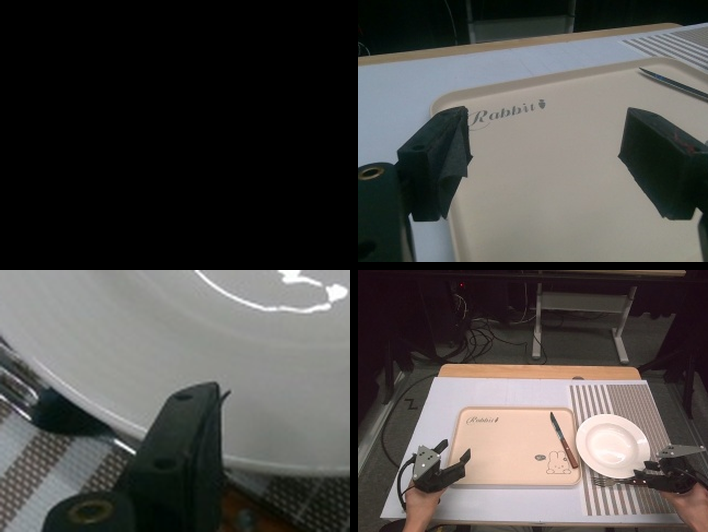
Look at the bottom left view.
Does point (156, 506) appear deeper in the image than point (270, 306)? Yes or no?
no
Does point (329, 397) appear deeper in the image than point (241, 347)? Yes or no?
no
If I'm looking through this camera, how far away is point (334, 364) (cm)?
13.3 cm
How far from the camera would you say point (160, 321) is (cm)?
14.8 cm
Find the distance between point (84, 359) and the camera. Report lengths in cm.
13.4 cm
